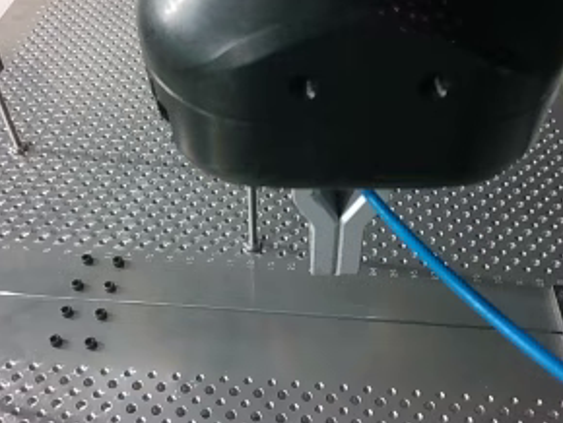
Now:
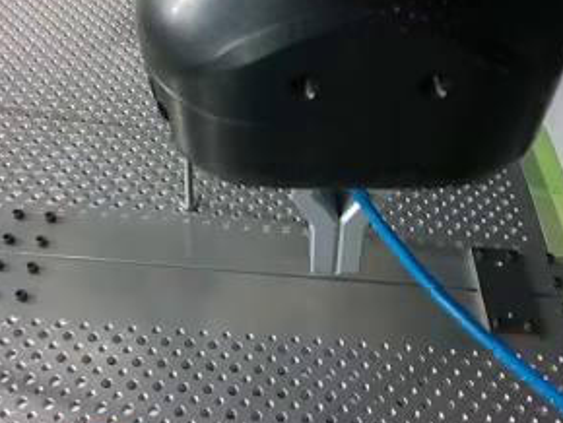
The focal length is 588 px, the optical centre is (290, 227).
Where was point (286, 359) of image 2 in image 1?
[359, 411]
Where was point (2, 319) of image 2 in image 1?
[73, 368]
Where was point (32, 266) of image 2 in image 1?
[101, 313]
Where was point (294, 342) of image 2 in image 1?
[366, 392]
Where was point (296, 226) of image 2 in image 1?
[363, 266]
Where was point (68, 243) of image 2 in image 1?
[136, 288]
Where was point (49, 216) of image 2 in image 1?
[117, 261]
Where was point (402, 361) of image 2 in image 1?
[485, 414]
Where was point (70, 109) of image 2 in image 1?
[135, 152]
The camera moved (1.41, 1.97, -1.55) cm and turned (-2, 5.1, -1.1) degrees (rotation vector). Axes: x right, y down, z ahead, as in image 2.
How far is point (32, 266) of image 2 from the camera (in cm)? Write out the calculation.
Match in image 1: (101, 313)
Lens distortion: small
Without the rotation = (101, 313) rotated by (2, -5.1, 1.1) degrees = (41, 290)
Shift in y = 290 - 266 = 24 px
Pixels from centre = 290 - 227 = 63 px
Depth = (focal length × move down - pixels from centre × move ahead) / shift = (588 × 1.97 - 63 × (-1.55)) / 24 = (1158.36 - (-97.65)) / 24 = 1256.01 / 24 = 52.3 cm
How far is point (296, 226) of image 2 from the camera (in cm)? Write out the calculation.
Match in image 1: (363, 266)
Lens distortion: small
Without the rotation = (363, 266) rotated by (2, -5.1, 1.1) degrees = (310, 246)
Shift in y = 246 - 226 = 20 px
Pixels from centre = 246 - 227 = 19 px
Depth = (focal length × move down - pixels from centre × move ahead) / shift = (588 × 1.97 - 19 × (-1.55)) / 20 = (1158.36 - (-29.45)) / 20 = 1187.81 / 20 = 59.4 cm
